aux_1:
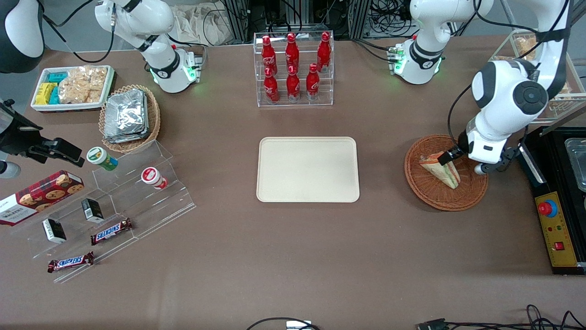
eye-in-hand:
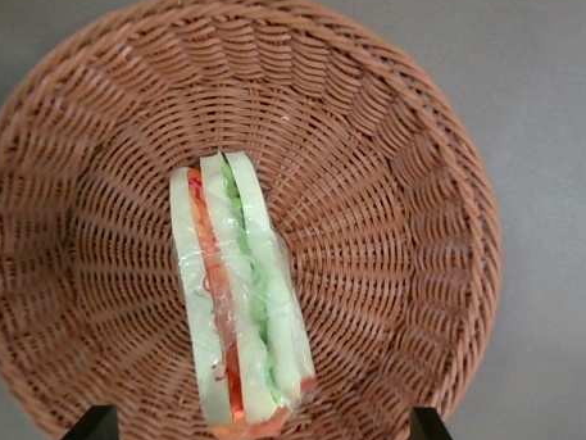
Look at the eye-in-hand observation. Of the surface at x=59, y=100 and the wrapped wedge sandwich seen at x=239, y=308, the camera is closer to the wrapped wedge sandwich seen at x=239, y=308.
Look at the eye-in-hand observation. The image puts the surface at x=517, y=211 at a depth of 31.0 centimeters.
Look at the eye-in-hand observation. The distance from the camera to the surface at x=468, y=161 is 25.3 centimeters.
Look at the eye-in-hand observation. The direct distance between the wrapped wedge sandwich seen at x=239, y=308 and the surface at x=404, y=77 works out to 14.0 centimeters.
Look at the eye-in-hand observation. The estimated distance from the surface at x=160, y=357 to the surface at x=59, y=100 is 16.3 centimeters.
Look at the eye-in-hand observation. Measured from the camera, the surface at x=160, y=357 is 31.8 centimeters away.
